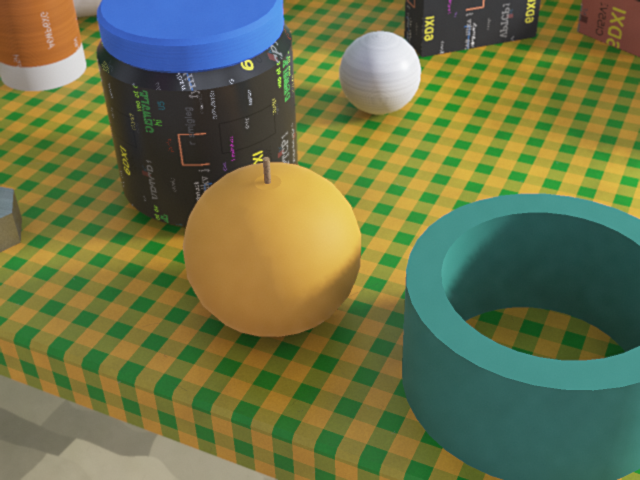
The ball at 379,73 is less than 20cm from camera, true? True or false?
False

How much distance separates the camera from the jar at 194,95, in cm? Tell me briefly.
36.8cm from the camera.

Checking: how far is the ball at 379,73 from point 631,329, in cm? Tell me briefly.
Best guess: 18.8cm.

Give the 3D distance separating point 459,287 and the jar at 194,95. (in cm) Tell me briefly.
Looks like 13.0cm.

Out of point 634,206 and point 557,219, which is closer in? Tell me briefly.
Point 557,219.

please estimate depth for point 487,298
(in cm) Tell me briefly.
Around 36.5cm.

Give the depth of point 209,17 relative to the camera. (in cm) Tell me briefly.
Approximately 37.2cm.

